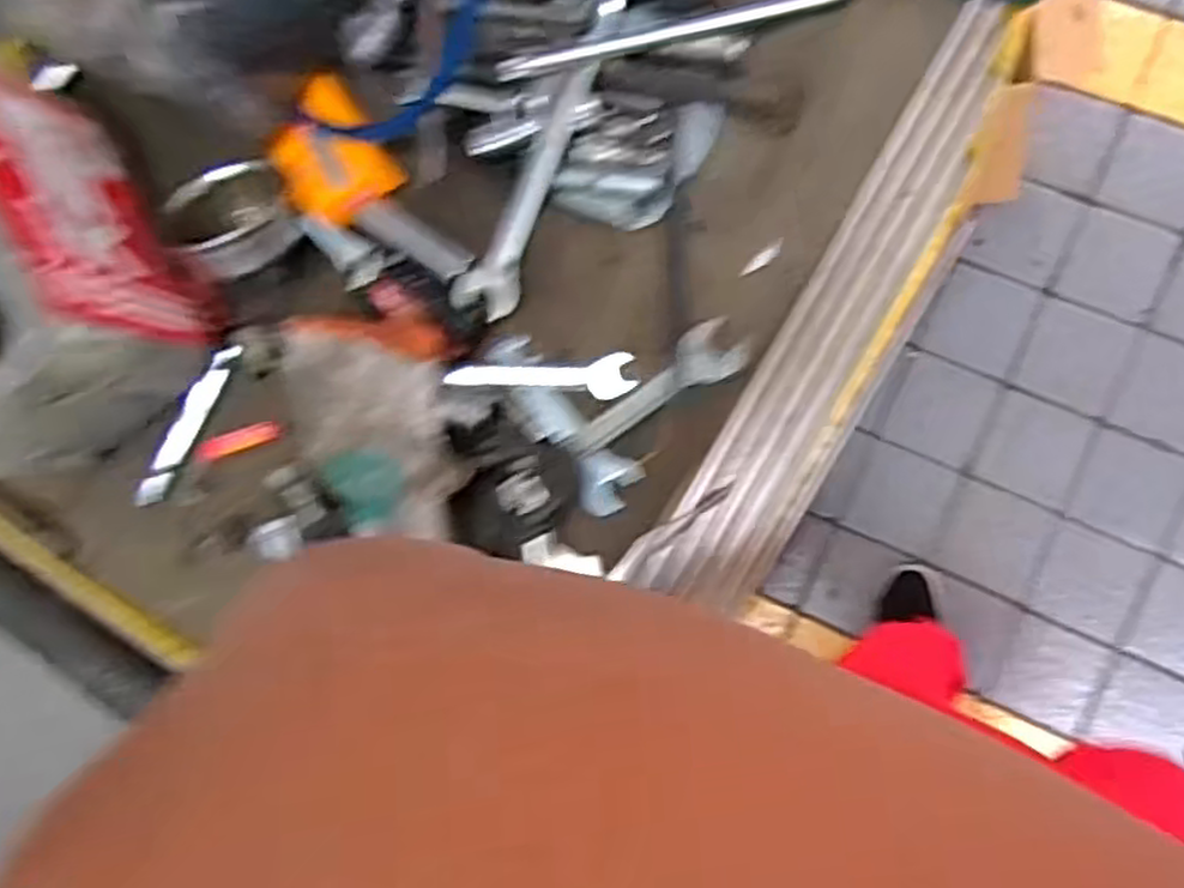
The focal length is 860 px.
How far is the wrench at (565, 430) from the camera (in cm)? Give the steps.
Edges: (494, 340), (624, 507)
True size across the view ≈ 10.7 cm
Size in pixels = √((624 - 494)² + (507 - 340)²) = 212 px
Distance = focal length × true size / size in pixels = 860 × 10.7 / 212 = 43.4 cm
